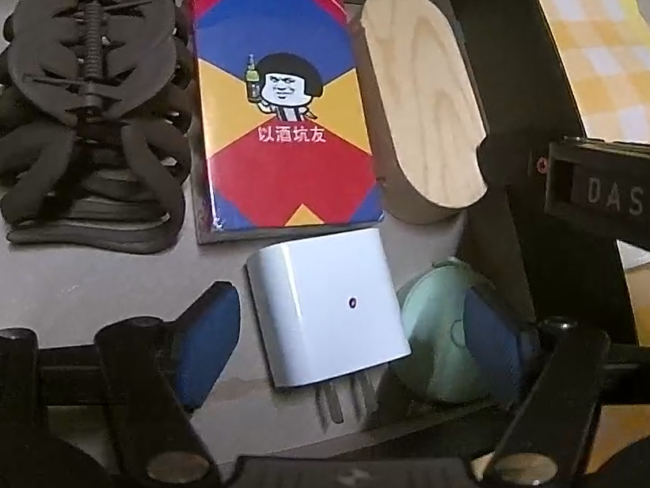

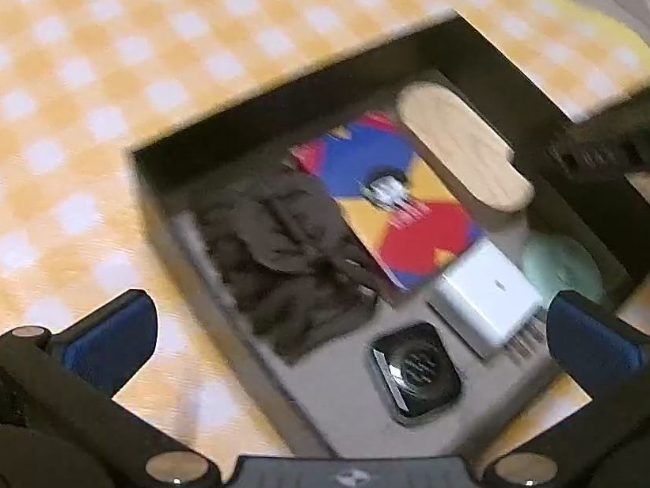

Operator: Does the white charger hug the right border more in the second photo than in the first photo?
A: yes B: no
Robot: A
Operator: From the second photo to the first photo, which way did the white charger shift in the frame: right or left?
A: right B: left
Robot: B
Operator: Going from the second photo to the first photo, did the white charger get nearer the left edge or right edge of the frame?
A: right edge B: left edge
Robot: B
